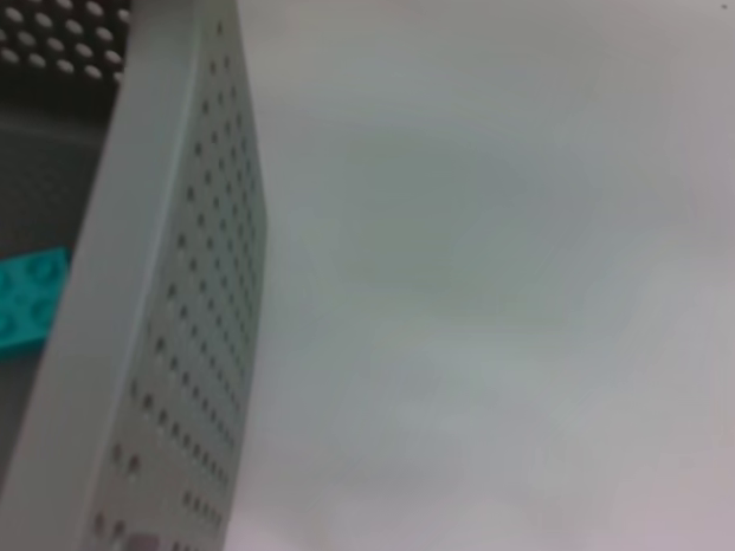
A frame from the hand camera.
[request] Camera distance of the teal block located at [21, 312]? Measure in mm. Return JSON.
[reply] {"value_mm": 228}
[request] Judging from the image, how far is the surface at [555, 13] from the teal block located at [21, 312]? Measure in mm. Return JSON.
[reply] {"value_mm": 240}
[request] Depth check: is the surface at [295, 394] in front of the surface at [555, 13] from the camera's point of view? Return JSON.
[reply] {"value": true}
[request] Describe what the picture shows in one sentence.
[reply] A grey perforated basket with a teal toy brick inside it sits on the left beside a mostly empty, pale surface.
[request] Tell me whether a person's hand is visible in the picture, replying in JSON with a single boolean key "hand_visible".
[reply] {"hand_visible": false}
[request] How far from the camera would you say the surface at [548, 496] is? Measure in mm. Return JSON.
[reply] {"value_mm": 229}
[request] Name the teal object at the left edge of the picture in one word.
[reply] Brick
